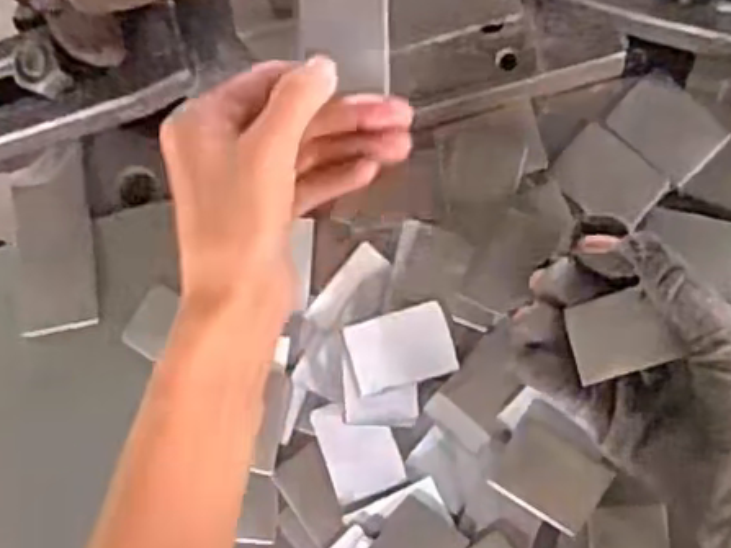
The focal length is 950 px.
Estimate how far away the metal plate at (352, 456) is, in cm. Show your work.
Edges: (328, 404), (365, 501)
Actual size: about 4.9 cm
Size in pixels = sqrt((365 - 328)^2 + (501 - 404)^2) = 104 px
Depth = focal length * actual size / size in pixels = 950 * 4.9 / 104 = 44.8 cm
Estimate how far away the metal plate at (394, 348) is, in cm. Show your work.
Edges: (347, 361), (451, 334)
Actual size: about 5.0 cm
Size in pixels = sqrt((451 - 347)^2 + (361 - 334)^2) = 107 px
Depth = focal length * actual size / size in pixels = 950 * 5.0 / 107 = 44.4 cm
